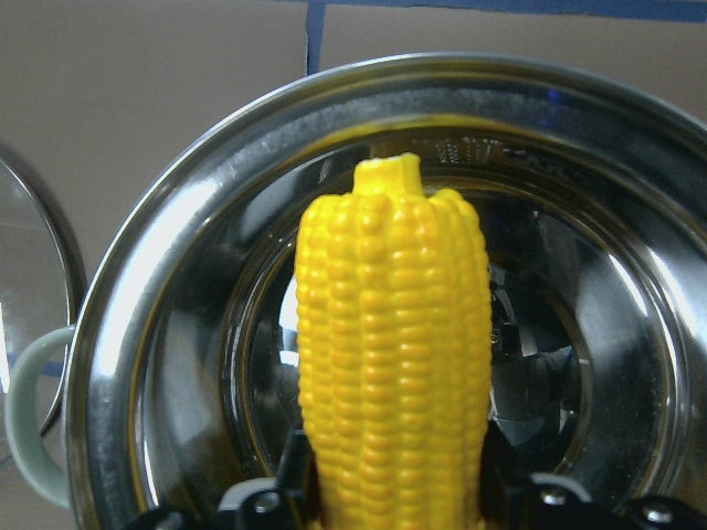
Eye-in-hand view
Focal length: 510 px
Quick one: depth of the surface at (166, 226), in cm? 15.7cm
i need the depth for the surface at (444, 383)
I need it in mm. 118mm
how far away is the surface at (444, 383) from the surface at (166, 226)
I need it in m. 0.096m
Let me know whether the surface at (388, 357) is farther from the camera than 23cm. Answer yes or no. No
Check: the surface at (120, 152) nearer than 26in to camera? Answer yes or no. Yes
